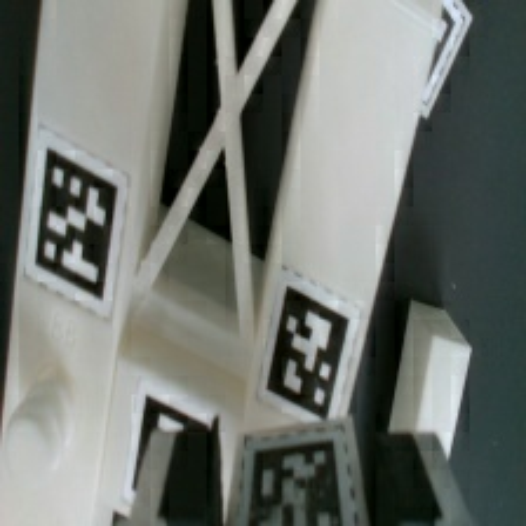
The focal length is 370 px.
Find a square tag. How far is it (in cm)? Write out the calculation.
Pixel: (78, 203)
Edges: (32, 218), (121, 227)
Size in the image = sqrt((121 - 32)**2 + (227 - 218)**2) = 89 px
Real size ~ 2.5 cm
Depth = focal length * real size / size in the image = 370 * 2.5 / 89 = 10.4 cm
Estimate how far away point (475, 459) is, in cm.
23.3
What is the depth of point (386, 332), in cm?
21.9
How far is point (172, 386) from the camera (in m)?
0.115
